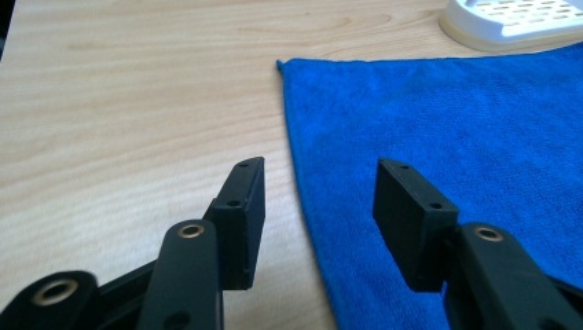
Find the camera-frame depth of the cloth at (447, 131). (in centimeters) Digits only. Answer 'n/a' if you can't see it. 19.5
